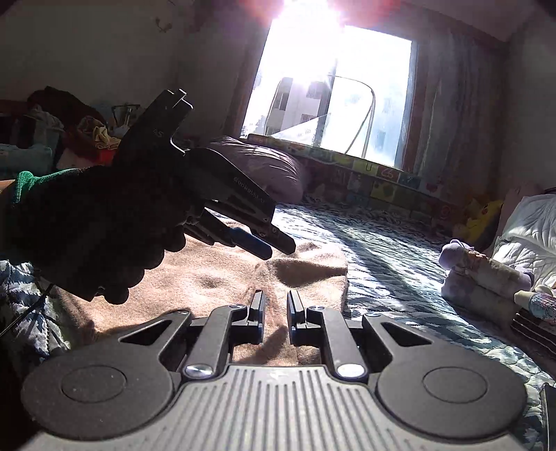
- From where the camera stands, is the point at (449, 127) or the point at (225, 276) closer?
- the point at (225, 276)
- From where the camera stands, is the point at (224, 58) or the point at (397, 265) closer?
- the point at (397, 265)
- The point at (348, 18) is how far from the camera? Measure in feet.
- 5.3 ft
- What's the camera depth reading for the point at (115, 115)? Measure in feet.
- 5.0 ft
